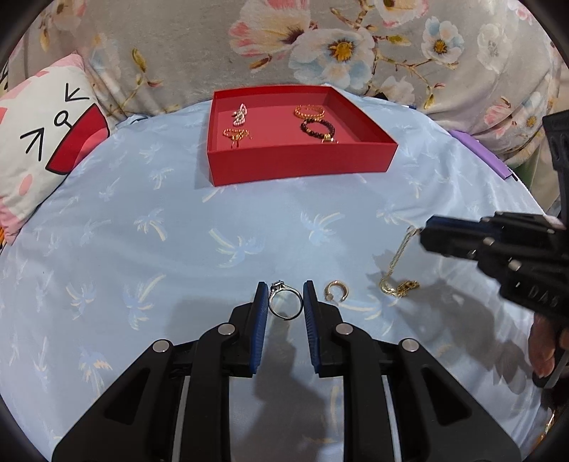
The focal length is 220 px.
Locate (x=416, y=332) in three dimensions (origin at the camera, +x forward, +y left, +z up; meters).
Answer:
(0.134, -0.102, -0.079)

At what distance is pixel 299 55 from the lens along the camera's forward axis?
39.1 centimetres

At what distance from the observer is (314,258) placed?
0.181 meters

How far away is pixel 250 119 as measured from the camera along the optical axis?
35.6 centimetres

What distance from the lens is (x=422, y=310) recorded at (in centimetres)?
14.6

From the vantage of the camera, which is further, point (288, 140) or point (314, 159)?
point (288, 140)

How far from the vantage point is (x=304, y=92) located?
0.383m

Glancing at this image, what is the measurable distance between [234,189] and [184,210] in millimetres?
62

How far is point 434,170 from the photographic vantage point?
31.0 centimetres

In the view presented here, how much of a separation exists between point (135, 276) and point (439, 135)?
2.198ft

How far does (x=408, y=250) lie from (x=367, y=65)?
1.679 feet

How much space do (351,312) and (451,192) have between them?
0.896 feet

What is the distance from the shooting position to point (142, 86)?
35.7 cm

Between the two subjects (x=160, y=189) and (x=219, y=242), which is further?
(x=160, y=189)

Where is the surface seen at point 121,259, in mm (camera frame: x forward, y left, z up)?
(164, 155, -27)

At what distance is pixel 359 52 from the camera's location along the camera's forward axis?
0.382 meters

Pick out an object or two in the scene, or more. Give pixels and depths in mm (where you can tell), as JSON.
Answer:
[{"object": "light blue palm-print cloth", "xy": [178, 231], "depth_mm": 193}, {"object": "cat-face pillow", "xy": [43, 149]}, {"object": "gold hoop earring", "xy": [336, 290]}, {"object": "silver ring", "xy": [285, 302]}, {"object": "chain", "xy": [387, 288]}, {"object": "red tray", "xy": [302, 167], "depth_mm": 250}]

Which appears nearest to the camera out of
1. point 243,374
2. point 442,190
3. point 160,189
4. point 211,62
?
point 243,374
